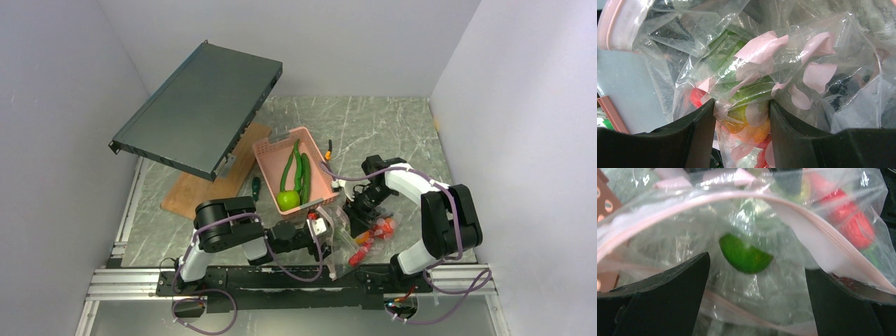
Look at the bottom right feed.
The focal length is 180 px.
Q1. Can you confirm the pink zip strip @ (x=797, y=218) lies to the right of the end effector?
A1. Yes

